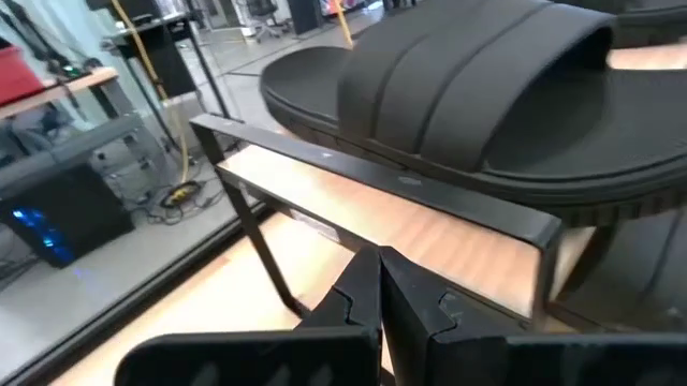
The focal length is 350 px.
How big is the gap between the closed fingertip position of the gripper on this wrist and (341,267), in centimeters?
24.1

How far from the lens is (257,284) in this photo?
34.7 cm

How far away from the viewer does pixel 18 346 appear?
5.002 feet

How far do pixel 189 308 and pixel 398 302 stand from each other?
323 mm

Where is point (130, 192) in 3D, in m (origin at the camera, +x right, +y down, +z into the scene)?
(-1.459, -0.030, 2.330)

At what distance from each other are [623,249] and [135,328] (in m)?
0.453

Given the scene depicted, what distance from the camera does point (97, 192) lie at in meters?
1.999

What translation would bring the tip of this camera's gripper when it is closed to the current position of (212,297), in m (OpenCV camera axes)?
(-0.144, 0.082, 0.236)

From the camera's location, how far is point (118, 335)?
34.0 centimetres

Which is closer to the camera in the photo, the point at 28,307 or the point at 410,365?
the point at 410,365

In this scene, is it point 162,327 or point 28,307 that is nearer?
point 162,327

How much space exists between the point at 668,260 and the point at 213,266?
419mm

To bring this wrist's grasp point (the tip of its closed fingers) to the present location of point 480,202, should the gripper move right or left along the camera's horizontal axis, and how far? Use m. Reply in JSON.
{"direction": "right", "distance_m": 0.040}

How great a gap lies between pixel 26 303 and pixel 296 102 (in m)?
2.291

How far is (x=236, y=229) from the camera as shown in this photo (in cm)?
42.4

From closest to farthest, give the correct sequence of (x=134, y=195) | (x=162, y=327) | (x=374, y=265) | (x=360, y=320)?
(x=360, y=320), (x=374, y=265), (x=162, y=327), (x=134, y=195)

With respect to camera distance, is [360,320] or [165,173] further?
[165,173]

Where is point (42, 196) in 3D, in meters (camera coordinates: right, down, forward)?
(-1.613, -0.001, 1.822)

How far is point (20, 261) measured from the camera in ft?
6.455

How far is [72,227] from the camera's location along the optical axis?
1932 mm

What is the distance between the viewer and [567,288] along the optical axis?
27.1 centimetres

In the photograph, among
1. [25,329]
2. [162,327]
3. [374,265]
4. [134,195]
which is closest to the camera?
[374,265]

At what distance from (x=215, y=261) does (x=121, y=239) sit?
80.66 inches

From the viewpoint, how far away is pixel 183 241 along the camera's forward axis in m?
1.901

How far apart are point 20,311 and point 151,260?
64.9 centimetres

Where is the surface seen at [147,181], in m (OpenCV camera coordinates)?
(-1.378, -0.105, 2.394)

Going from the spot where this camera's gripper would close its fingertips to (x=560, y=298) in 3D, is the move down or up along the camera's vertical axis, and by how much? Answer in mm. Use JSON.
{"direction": "down", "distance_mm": 60}
